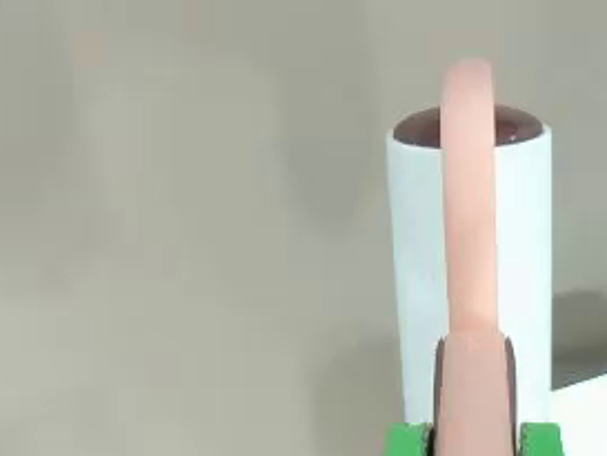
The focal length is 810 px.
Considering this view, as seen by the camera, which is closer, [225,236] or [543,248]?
[543,248]

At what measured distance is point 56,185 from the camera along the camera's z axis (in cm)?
32.6

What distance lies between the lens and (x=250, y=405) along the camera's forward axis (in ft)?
1.20

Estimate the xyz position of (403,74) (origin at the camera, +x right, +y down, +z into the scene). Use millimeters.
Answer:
(45, -72, 370)

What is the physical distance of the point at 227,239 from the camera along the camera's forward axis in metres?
0.35

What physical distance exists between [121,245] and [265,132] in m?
0.08

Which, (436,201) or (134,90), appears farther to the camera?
(134,90)

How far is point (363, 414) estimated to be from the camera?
0.38 metres

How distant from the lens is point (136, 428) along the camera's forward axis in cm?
34.8

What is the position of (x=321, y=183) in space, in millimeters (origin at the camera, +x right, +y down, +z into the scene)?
(8, -20, 364)

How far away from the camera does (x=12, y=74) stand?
1.031 feet

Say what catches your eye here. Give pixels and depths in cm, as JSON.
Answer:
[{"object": "table", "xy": [90, 156], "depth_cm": 32.9}, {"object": "roller", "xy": [470, 223], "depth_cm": 17.4}]

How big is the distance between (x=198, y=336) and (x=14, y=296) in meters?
0.08

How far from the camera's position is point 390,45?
1.201ft

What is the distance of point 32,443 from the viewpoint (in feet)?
1.09

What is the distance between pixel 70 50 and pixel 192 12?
54 mm

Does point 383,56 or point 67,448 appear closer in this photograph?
point 67,448

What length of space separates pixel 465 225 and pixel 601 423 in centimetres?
31.5
